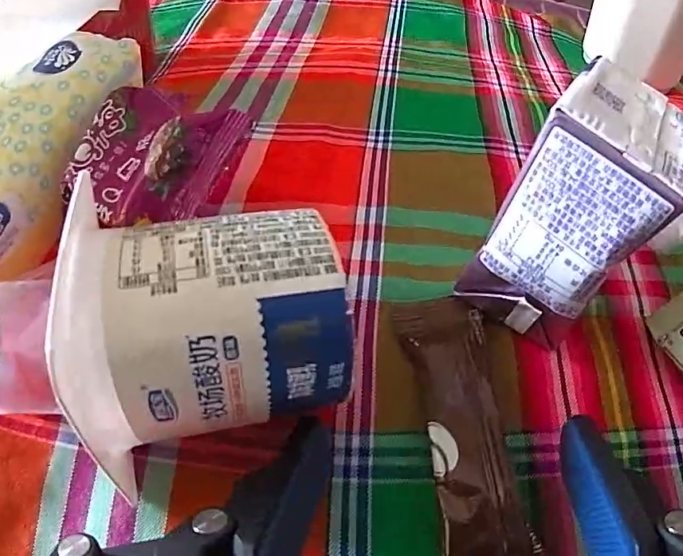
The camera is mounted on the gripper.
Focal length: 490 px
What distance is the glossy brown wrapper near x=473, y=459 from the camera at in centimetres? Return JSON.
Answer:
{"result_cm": 10.7}
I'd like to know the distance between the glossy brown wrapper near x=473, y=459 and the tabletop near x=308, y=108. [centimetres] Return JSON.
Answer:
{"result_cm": 17.6}
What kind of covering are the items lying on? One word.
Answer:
Tablecloth
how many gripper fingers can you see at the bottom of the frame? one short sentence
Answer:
Two gripper fingers are visible.
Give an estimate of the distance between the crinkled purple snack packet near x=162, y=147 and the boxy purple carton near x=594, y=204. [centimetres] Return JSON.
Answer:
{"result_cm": 12.2}
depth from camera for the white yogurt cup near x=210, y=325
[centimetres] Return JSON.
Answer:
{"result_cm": 9.0}
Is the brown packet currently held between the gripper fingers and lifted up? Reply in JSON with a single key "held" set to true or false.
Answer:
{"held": false}
